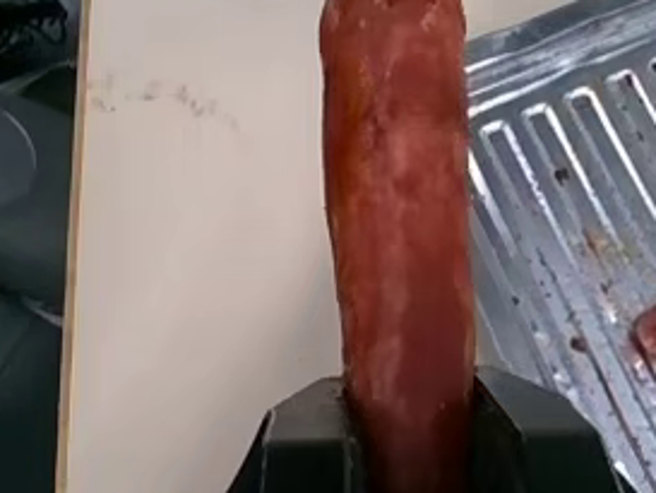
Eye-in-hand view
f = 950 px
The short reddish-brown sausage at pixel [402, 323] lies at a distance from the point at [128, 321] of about 176 millimetres.
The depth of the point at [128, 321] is 252 millimetres.
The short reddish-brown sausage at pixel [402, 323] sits 86 millimetres from the camera.
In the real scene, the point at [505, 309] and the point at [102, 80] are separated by 137 millimetres, point to point.
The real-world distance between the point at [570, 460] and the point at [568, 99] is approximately 195 millimetres.
